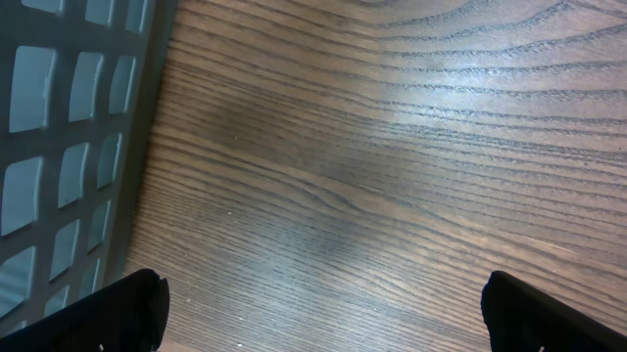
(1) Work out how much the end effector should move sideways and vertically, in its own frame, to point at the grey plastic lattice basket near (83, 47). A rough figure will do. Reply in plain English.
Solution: Move the gripper 8cm left and 6cm up.
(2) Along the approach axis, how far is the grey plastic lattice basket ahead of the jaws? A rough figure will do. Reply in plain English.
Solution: Around 4cm forward.
